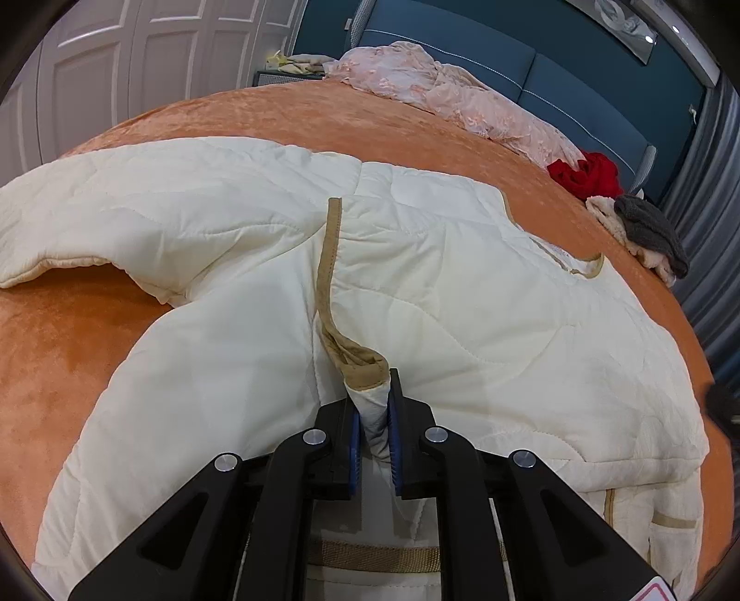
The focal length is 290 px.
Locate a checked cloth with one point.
I can't answer that: there isn't a checked cloth in the photo.

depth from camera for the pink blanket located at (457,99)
About 86.9cm.

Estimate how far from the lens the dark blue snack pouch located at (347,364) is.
No dark blue snack pouch in view, so I can't say.

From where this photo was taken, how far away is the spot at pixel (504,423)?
About 11.7cm.

